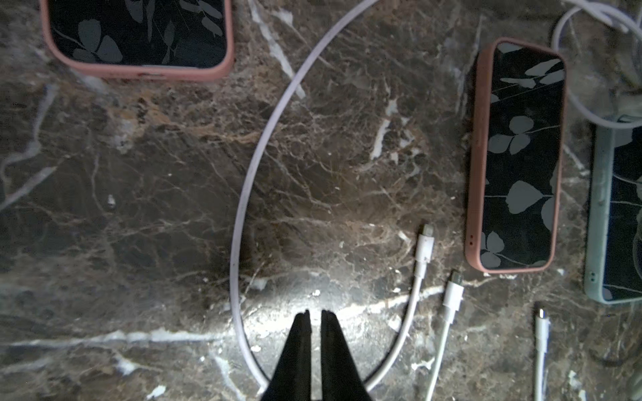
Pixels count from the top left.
<question>What planar move lines the claw up with the pink-cased phone at (520, 91), no forward motion in mm? Tell me briefly.</question>
<answer>Shift it 142mm right and 78mm up.</answer>
<question>From the fingertips, how far forward (along the gripper axis) is the pink-cased phone at (520, 91) in mm? Tell me briefly.</question>
<answer>It's 106mm.</answer>
